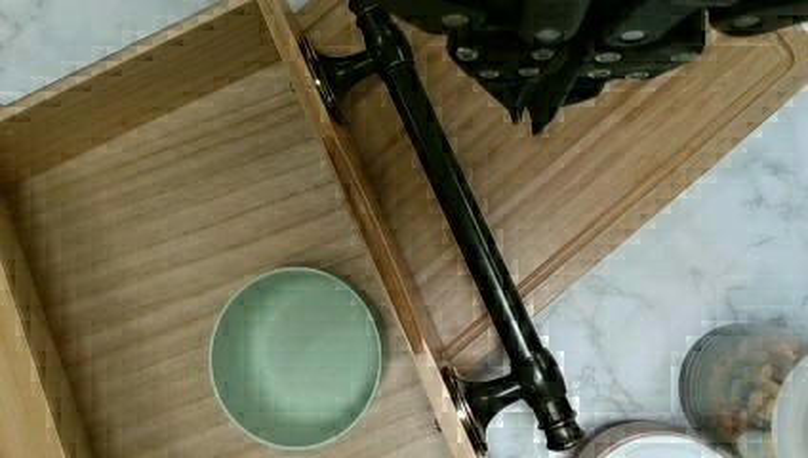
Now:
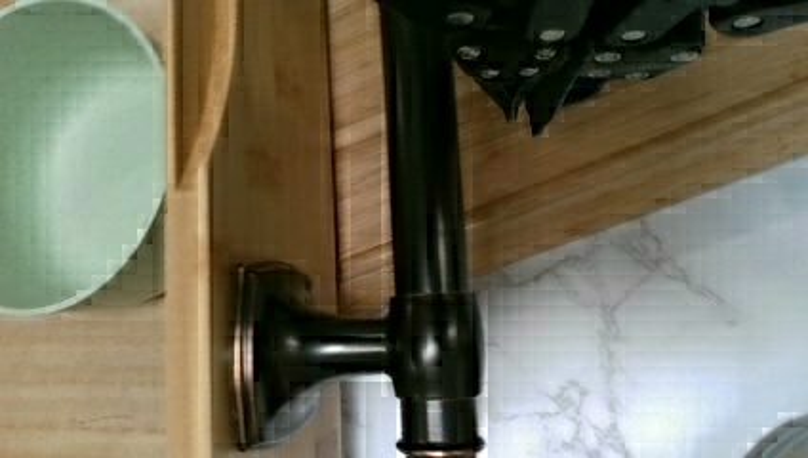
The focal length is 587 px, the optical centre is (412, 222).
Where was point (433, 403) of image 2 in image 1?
[550, 404]
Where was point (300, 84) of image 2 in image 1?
[401, 267]
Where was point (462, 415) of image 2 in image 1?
[563, 404]
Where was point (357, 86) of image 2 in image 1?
[413, 248]
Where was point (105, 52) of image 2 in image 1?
[276, 284]
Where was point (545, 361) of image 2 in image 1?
[568, 360]
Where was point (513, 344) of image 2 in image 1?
hidden
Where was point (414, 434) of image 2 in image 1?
[546, 419]
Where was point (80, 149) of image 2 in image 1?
[267, 342]
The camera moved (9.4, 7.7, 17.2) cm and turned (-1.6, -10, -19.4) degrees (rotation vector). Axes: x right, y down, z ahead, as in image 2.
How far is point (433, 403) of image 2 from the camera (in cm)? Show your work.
Same point in image 1: (550, 404)
Lens distortion: small
Corrected for the turn = (550, 404) rotated by (1.6, 10, 19.4) degrees = (590, 449)
Shift in x = 590 - 433 = 157 px
Pixels from centre = 590 - 412 = 178 px
Depth = (focal length * move right - pixels from centre * move ahead) / shift = (587 * 9.4 - 178 * 17.2) / 157 = (5517.8 - 3061.6) / 157 = 2456.2 / 157 = 15.6 cm
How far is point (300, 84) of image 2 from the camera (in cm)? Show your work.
Same point in image 1: (401, 267)
Lens distortion: small
Corrected for the turn = (401, 267) rotated by (1.6, 10, 19.4) degrees = (490, 262)
Shift in x = 490 - 300 = 190 px
Pixels from centre = 490 - 412 = 78 px
Depth = (focal length * move right - pixels from centre * move ahead) / shift = (587 * 9.4 - 78 * 17.2) / 190 = (5517.8 - 1341.6) / 190 = 4176.2 / 190 = 22.0 cm
